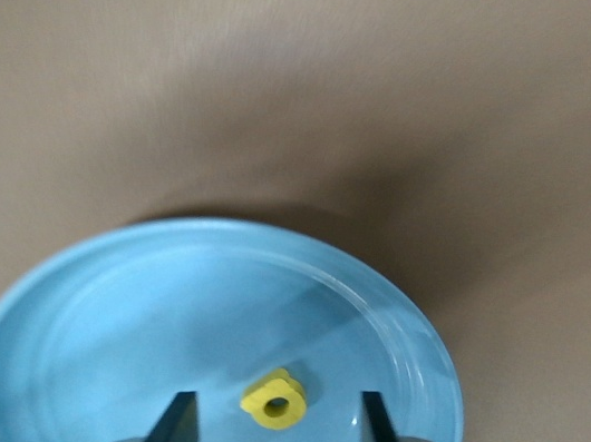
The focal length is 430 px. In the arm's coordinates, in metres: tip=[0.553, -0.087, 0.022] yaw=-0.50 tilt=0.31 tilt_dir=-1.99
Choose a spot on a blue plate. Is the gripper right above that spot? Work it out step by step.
Blue plate: pixel (79, 333)
Where the gripper would land: (279, 378)
Error right in the image: about -0.080 m
Error up in the image: about 0.023 m
Image right, in the arm's axes = (cos(yaw), sin(yaw)) = (cos(-0.50), sin(-0.50)) = (0.878, -0.479)
Image up, in the arm's axes = (-sin(yaw), cos(yaw)) = (0.479, 0.878)
Move = error right * image right + error up * image up = -0.080 * (0.878, -0.479) + 0.023 * (0.479, 0.878) = (-0.059, 0.059) m
Goal = tip + move = (0.553, -0.087) + (-0.059, 0.059) = (0.494, -0.028) m
Distance to move = sqrt((-0.059)^2 + 0.059^2) = 0.083 m
Lined up (within 0.02 m)? 0.083 >= 0.02, so no
